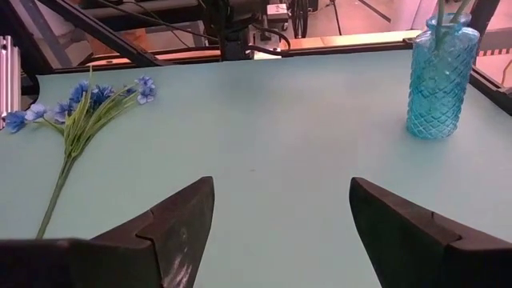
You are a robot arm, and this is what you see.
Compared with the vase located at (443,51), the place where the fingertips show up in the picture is lower.
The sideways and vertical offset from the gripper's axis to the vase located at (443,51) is 0.18 m right and 0.05 m up.
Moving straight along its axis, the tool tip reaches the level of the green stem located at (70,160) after 0.21 m.
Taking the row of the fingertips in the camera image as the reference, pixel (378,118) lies above it.
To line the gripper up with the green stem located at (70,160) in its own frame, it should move 0.26 m left and 0.08 m down.
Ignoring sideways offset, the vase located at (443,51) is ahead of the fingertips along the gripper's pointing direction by 0.18 m.
